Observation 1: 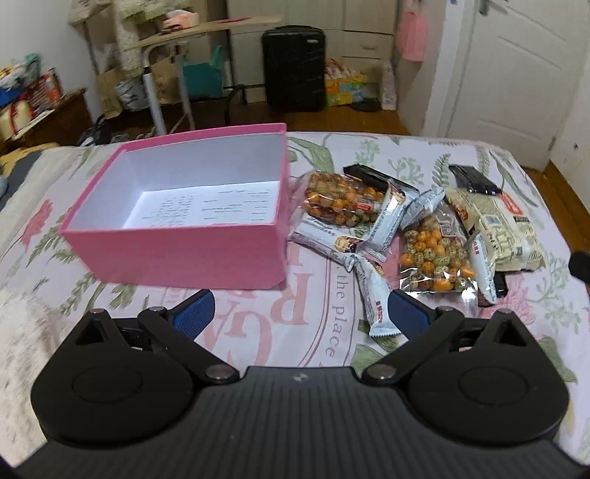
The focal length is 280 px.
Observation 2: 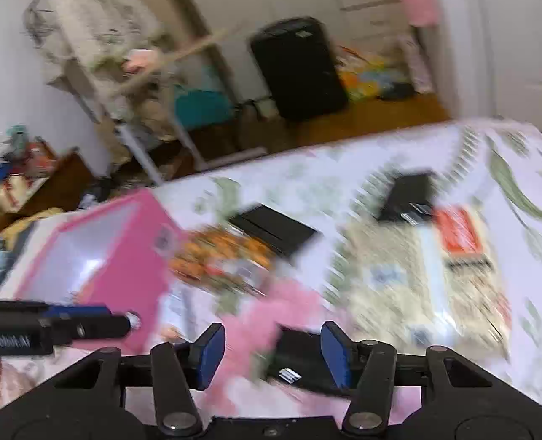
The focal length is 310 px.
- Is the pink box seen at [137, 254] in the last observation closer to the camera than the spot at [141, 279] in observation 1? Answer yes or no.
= No
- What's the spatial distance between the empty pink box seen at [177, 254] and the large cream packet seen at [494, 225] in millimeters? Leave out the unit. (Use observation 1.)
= 402
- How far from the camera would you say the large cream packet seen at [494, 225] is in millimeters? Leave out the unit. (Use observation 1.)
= 311
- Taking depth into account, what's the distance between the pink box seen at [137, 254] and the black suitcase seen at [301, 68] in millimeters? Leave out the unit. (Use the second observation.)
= 1347
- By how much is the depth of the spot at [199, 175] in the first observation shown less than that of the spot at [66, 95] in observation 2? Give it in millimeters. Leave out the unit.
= 1200
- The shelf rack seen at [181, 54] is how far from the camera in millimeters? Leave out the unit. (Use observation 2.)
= 878
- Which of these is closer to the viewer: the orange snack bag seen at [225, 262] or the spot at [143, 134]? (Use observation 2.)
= orange snack bag seen at [225, 262]
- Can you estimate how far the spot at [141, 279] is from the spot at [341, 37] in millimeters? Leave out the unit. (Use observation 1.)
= 1764
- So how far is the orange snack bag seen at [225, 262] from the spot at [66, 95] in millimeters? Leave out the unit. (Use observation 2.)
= 2029
